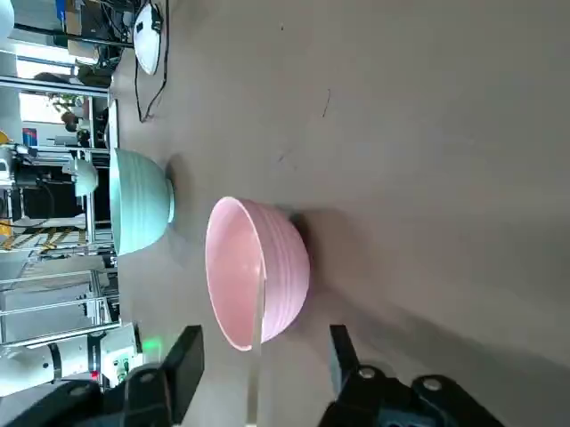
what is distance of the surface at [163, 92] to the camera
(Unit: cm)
69.4 cm
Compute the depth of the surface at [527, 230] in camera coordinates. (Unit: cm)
14.2 cm
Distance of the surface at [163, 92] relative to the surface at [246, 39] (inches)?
15.7 in
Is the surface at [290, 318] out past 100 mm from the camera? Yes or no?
yes
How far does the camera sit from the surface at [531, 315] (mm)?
142 mm
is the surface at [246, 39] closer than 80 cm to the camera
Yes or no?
yes
